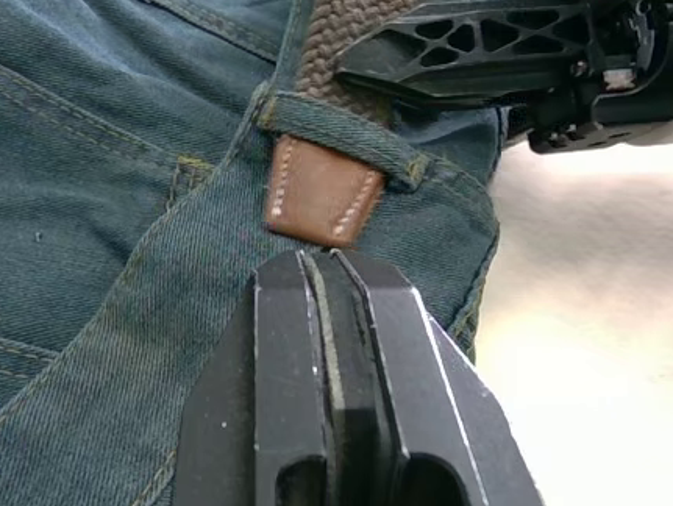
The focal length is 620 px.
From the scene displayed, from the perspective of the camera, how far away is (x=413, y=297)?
0.253 ft

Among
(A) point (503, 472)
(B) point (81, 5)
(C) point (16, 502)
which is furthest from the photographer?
(B) point (81, 5)

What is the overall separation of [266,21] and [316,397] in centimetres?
23.7

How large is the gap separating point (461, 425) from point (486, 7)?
16.2cm

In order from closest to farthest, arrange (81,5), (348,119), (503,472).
(503,472)
(348,119)
(81,5)

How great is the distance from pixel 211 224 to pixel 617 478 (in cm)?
13.8

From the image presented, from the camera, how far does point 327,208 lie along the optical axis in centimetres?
17.3

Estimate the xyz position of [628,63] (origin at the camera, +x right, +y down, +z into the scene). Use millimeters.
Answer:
(86, -56, 193)

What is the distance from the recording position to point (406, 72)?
18.4 centimetres

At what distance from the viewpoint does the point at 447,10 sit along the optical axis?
19.2 centimetres

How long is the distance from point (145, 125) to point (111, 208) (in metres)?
0.04

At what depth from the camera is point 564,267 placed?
0.768ft

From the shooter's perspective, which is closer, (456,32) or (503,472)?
(503,472)

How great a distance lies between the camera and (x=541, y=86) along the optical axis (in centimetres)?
19.6

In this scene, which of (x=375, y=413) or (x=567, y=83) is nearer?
(x=375, y=413)

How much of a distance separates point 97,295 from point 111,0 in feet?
0.45

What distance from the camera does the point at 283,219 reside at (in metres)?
0.17

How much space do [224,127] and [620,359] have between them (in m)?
0.15

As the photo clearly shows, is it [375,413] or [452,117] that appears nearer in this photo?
[375,413]

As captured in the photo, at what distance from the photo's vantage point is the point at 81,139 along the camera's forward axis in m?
0.19

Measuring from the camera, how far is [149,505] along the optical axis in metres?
0.13

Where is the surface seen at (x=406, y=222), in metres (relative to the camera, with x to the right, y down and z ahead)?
(0.020, -0.009, 0.182)

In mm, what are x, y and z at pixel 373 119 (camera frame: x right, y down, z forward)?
(11, -40, 187)
